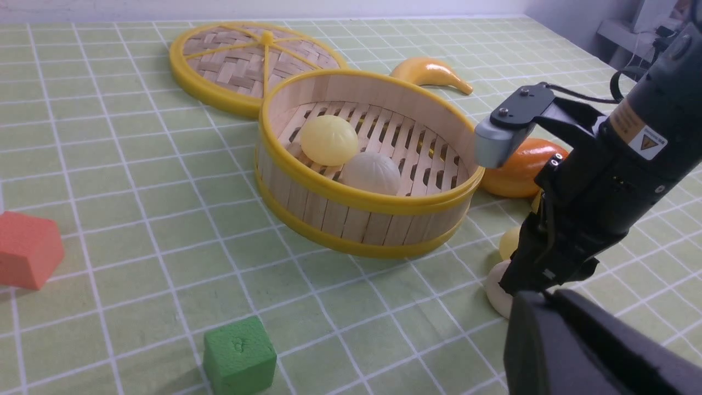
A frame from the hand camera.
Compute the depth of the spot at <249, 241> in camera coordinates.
Looks like 41.2 centimeters.

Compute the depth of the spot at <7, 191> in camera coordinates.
Looks like 39.7 centimeters.

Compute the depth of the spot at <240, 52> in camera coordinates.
Looks like 59.6 centimeters.

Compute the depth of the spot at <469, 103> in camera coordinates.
Looks like 69.9 centimeters.

